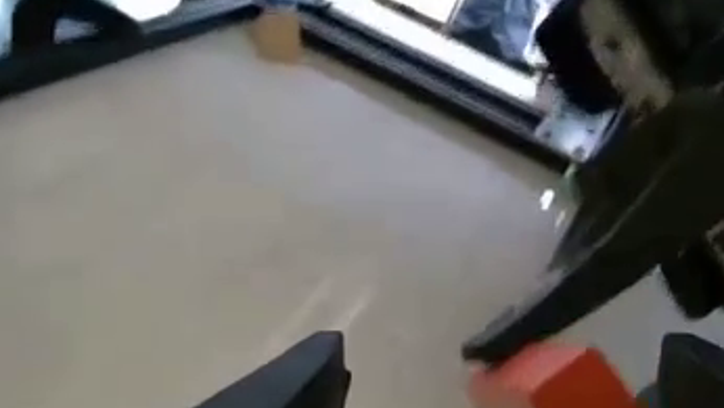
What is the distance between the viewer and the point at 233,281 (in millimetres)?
365

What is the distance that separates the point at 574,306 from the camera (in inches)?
6.08

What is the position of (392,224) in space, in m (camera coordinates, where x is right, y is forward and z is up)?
(0.021, 0.443, -0.014)

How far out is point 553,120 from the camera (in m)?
0.605

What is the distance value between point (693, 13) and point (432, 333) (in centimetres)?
24.3

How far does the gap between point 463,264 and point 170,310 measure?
0.184 m

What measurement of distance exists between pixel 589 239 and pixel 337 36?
48.7cm

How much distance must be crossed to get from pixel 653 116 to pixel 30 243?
0.986ft

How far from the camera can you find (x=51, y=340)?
30.7 cm

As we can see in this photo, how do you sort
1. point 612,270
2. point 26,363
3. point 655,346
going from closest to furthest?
1. point 612,270
2. point 26,363
3. point 655,346

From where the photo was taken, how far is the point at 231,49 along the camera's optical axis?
23.00 inches

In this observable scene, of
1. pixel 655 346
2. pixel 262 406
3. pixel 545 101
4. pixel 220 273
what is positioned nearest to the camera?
pixel 262 406

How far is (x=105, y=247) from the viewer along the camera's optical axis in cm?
36.0

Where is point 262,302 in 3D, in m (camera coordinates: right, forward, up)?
(-0.051, 0.357, -0.052)

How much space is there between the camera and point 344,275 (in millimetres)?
392

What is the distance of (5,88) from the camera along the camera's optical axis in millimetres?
440

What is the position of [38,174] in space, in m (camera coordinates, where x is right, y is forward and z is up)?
(-0.177, 0.392, 0.016)

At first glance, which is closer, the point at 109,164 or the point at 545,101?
the point at 109,164

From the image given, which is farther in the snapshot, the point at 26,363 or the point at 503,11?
the point at 503,11

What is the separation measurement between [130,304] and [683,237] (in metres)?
0.261

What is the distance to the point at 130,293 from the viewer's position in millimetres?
339

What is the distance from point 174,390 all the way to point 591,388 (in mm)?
225

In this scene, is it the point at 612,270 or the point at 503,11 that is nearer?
the point at 612,270
